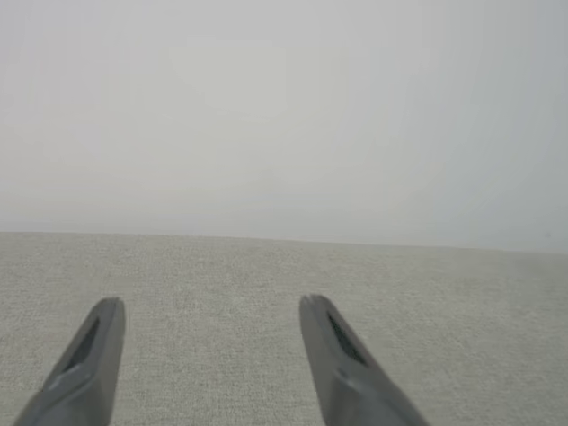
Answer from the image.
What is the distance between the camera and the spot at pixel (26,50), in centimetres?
49.6 cm
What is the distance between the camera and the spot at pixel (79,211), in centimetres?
58.8 cm
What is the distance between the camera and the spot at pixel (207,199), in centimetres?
62.5 cm
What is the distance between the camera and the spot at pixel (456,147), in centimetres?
68.0 cm
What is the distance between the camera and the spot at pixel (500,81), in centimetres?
65.2 cm
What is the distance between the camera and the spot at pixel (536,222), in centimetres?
76.9 cm
